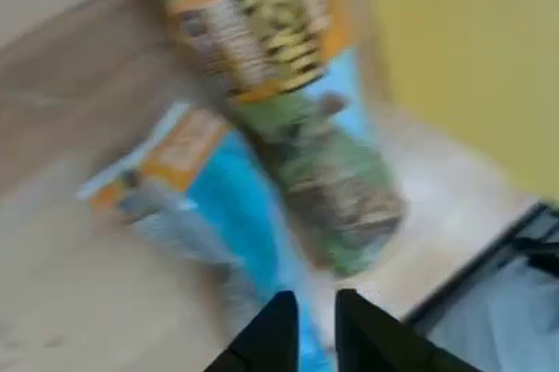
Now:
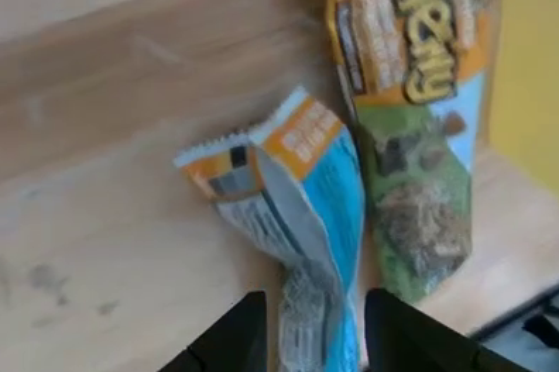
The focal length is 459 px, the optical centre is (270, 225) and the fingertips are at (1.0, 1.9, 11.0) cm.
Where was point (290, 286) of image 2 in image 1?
[228, 284]
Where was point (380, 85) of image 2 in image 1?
[248, 82]
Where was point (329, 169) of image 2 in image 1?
[218, 173]
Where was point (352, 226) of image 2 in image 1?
[254, 220]
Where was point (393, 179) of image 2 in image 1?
[293, 166]
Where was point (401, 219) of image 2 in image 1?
[316, 200]
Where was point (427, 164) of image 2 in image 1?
[318, 145]
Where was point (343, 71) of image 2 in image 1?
[212, 76]
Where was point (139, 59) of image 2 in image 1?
[12, 108]
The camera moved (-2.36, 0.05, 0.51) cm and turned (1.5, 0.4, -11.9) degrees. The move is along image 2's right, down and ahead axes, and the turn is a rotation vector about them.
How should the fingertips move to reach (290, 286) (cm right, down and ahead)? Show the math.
Same point in image 1: (228, 284)
Lens distortion: small
Corrected for the turn = (228, 284) rotated by (-1.5, -0.4, 11.9) degrees = (212, 286)
Shift in x = 212 − 290 = -78 px
Pixels from centre = 212 − 270 = -58 px
Depth = (focal length × move right − pixels from centre × move ahead) / shift = (459 × (-2.36) − (-58) × 0.51) / (-78) = (-1083.24 − (-29.58)) / (-78) = -1053.66 / (-78) = 13.5 cm
Right of the camera = (x − centre x) × depth / focal length = (290 − 270) × 13.5 / 459 = 0.6 cm
Down from the camera = (y − centre y) × depth / focal length = (286 − 225) × 13.5 / 459 = 1.8 cm
Offset = (right, down, depth) − fingertips = (0.6, 1.8, 13.5) − (1.0, 1.9, 11.0) = (-0.4, -0.1, 2.5) cm
Would closing now pinch that exact spot? no
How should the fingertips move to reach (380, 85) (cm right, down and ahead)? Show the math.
Same point in image 1: (248, 82)
Lens distortion: small
Corrected for the turn = (248, 82) rotated by (-1.5, -0.4, 11.9) degrees = (273, 93)
Shift in x = 273 − 380 = -107 px
Pixels from centre = 273 − 270 = 3 px
Depth = (focal length × move right − pixels from centre × move ahead) / shift = (459 × (-2.36) − 3 × 0.51) / (-107) = (-1083.24 − 1.53) / (-107) = -1084.77 / (-107) = 10.1 cm
Right of the camera = (x − centre x) × depth / focal length = (380 − 270) × 10.1 / 459 = 2.4 cm
Down from the camera = (y − centre y) × depth / focal length = (85 − 225) × 10.1 / 459 = -3.1 cm
Offset = (right, down, depth) − fingertips = (2.4, -3.1, 10.1) − (1.0, 1.9, 11.0) = (1.4, -5.0, -0.9) cm
Would closing now pinch that exact spot? no
